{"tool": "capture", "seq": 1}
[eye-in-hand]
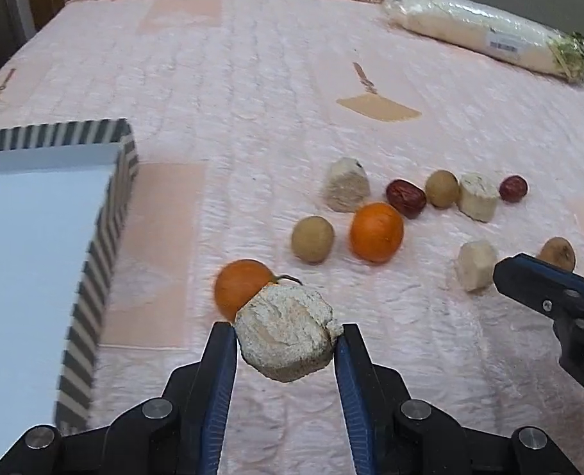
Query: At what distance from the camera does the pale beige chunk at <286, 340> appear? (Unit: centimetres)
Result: Roughly 11.2 cm.
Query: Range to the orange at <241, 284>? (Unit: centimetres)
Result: Its depth is about 17.4 cm.
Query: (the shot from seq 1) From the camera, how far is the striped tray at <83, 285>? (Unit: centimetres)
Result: Roughly 15.6 cm from the viewpoint.
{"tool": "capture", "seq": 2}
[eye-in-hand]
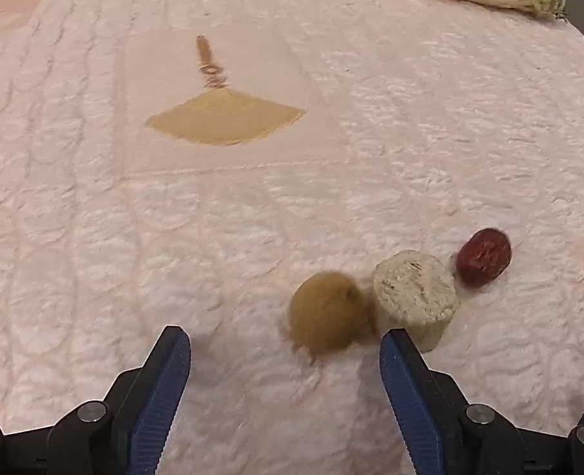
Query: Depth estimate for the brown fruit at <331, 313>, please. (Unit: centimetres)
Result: 11.5 cm.
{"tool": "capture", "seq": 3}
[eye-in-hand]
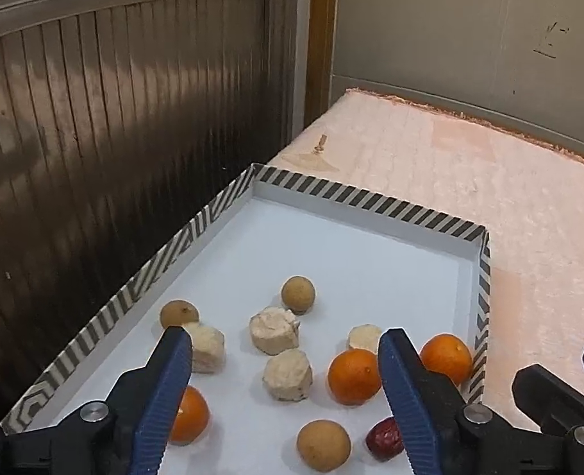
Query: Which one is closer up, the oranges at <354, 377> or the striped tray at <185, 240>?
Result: It's the oranges.
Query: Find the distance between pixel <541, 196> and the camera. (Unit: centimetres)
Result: Depth: 45.0 cm.
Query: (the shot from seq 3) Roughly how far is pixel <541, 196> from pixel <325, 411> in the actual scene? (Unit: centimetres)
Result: It comes to 42.1 cm.
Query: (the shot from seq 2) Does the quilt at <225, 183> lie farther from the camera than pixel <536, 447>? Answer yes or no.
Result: Yes.
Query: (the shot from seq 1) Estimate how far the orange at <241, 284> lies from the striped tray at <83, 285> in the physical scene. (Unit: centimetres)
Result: About 7.2 cm.
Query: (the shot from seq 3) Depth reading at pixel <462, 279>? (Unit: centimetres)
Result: The depth is 31.0 cm.
